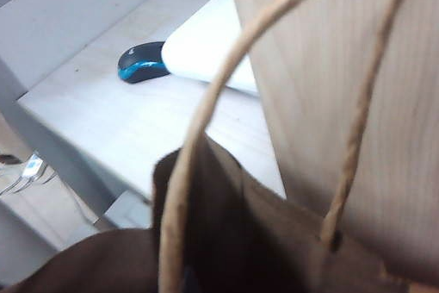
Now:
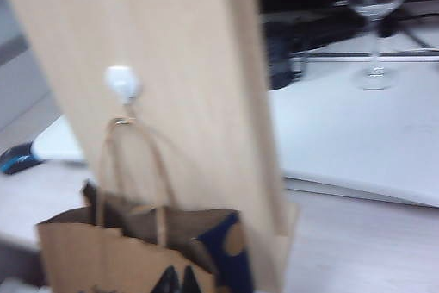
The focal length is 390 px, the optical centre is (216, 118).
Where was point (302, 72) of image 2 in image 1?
out of view
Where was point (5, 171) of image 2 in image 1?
[126, 78]
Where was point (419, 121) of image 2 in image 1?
out of view
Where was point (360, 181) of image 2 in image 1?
out of view
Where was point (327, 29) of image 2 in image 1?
out of view
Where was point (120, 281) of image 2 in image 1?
out of view
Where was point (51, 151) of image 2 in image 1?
[186, 64]
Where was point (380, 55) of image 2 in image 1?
out of view
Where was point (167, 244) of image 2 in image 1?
out of view
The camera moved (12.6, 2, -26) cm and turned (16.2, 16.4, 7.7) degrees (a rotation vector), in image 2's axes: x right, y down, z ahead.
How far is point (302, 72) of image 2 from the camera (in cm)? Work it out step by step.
In image 1: out of view, so can't triangulate
Estimated depth ≈ 71.3 cm
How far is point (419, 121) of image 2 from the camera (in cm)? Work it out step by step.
In image 1: out of view, so can't triangulate
Estimated depth ≈ 53.7 cm
